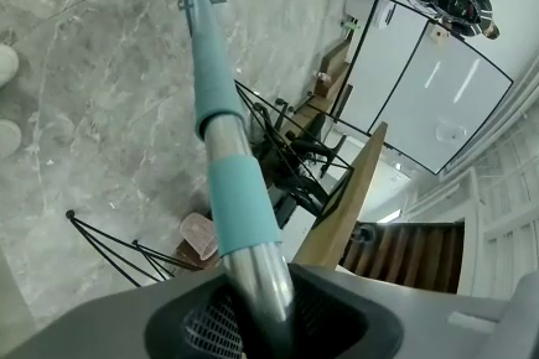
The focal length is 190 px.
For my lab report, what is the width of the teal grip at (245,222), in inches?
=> 1.3 in
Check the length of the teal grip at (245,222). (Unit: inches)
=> 2.1 in
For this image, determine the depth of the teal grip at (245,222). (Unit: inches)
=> 3.9 in
